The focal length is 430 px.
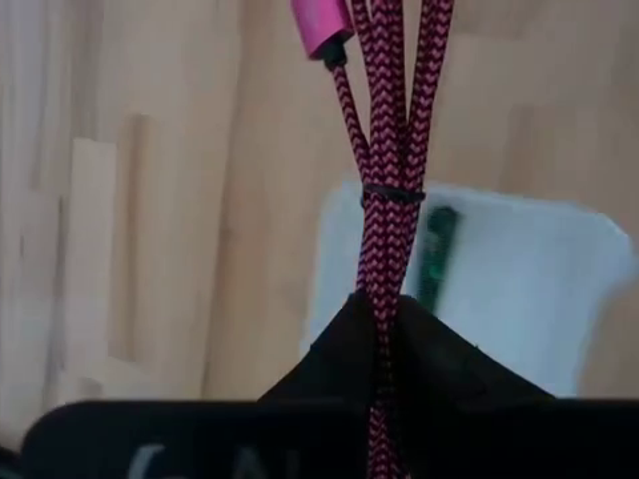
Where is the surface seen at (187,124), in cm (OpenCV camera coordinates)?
(-9.3, -8.1, 31.0)

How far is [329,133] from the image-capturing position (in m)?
0.286

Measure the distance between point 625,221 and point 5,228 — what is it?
456 mm

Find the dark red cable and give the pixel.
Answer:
(381, 147)

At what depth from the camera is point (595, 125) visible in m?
0.245

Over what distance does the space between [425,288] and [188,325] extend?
18.2 centimetres

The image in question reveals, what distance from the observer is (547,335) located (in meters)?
0.270

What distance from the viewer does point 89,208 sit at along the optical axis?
34.2cm

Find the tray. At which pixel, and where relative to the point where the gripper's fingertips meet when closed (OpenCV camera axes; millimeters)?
[522, 288], offset (114, 11, 161)

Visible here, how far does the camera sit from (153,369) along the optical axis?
1.153 feet

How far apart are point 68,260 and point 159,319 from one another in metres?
0.090

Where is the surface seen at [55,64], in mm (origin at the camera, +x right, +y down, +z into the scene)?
(-195, -129, 329)

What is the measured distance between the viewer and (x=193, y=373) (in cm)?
34.3

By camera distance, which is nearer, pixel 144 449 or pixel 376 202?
pixel 144 449

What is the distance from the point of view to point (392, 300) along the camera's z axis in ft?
0.312

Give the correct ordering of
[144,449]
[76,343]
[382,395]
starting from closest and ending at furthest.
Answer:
[144,449] < [382,395] < [76,343]

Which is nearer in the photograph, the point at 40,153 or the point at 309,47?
the point at 309,47

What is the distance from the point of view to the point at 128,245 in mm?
339

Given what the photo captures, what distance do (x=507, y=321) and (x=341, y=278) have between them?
0.374 feet
